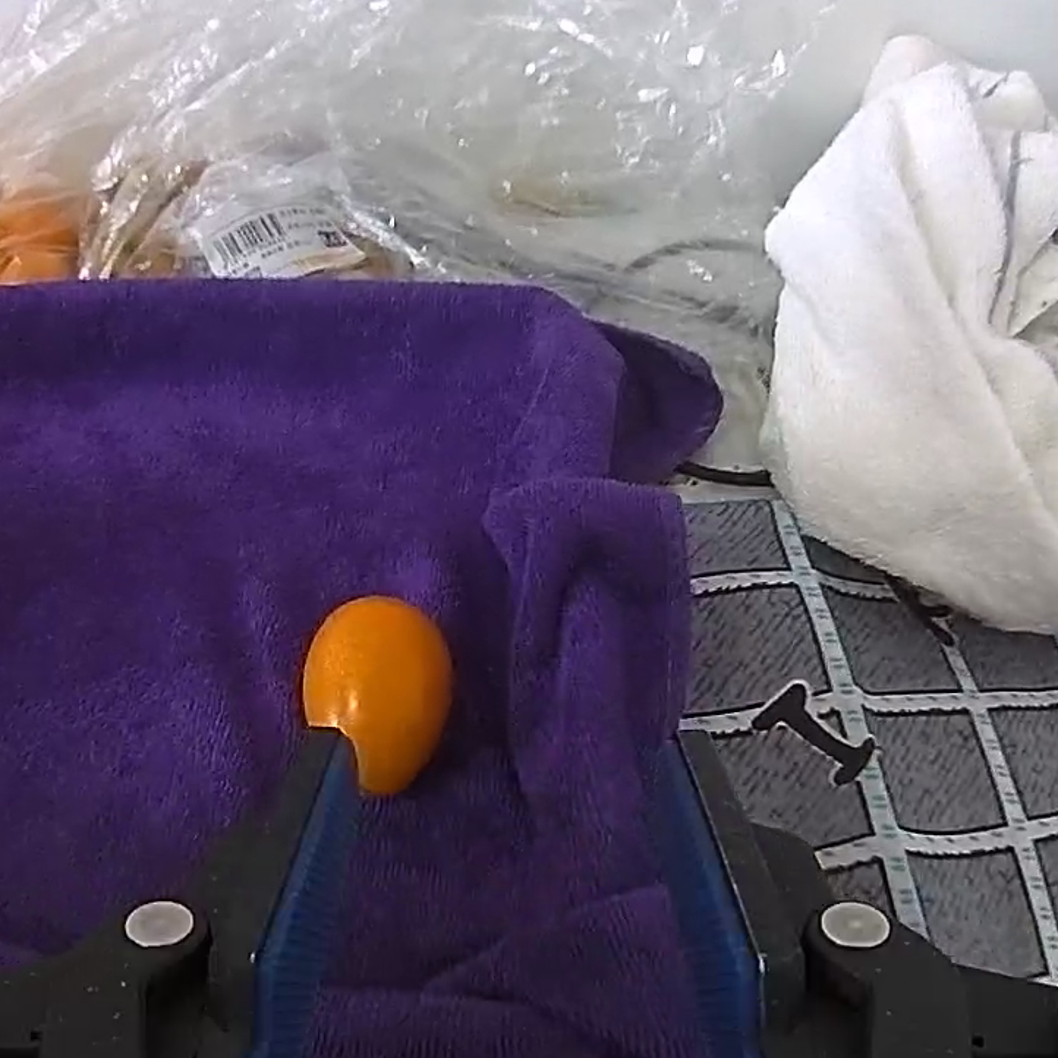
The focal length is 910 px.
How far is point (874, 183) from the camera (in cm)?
24.1
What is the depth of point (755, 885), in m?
0.083
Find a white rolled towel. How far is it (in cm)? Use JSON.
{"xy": [988, 346], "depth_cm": 20.2}
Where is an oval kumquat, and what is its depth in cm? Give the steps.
Location: (377, 690)
Edges: (323, 619), (437, 749)
Span in pixels = √((437 − 323)² + (749 − 619)²) = 173 px
Real span ≈ 3.6 cm
Distance = focal length × real span ÷ span in pixels = 910 × 3.6 ÷ 173 = 18.9 cm
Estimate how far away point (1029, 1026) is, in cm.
6.4
